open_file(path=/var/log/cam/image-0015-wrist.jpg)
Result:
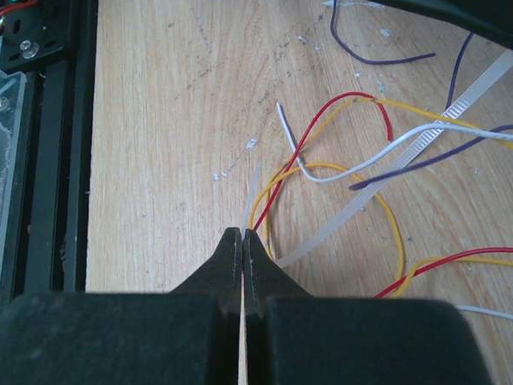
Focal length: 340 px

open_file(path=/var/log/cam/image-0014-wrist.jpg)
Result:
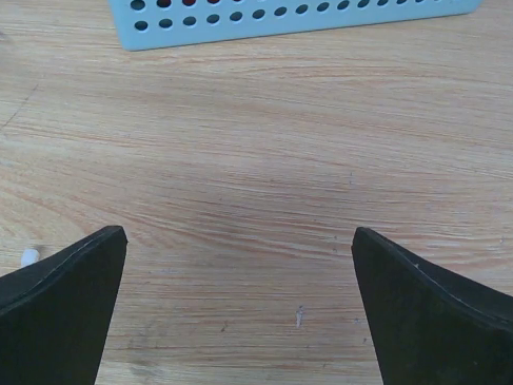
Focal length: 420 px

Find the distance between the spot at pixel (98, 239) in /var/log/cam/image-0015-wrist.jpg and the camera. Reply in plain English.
About 8.3 in from the camera.
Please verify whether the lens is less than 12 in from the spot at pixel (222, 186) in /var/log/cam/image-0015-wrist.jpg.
yes
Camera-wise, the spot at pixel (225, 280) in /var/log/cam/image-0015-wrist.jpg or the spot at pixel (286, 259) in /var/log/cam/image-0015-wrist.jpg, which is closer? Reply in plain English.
Pretty sure it's the spot at pixel (225, 280) in /var/log/cam/image-0015-wrist.jpg.
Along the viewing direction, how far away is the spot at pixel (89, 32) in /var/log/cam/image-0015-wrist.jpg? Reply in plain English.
11.0 in, roughly.
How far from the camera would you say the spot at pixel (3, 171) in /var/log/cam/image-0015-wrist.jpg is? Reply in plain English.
Depth: 9.6 in.
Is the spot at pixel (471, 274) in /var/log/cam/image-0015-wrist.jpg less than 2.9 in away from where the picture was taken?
no
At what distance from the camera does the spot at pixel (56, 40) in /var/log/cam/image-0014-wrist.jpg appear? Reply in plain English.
About 10.4 in from the camera.
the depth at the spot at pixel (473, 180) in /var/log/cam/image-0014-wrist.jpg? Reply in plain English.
Looks like 9.7 in.
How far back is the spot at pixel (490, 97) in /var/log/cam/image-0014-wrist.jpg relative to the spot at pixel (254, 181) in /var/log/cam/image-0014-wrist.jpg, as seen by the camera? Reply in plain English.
It's 1.9 in farther away.
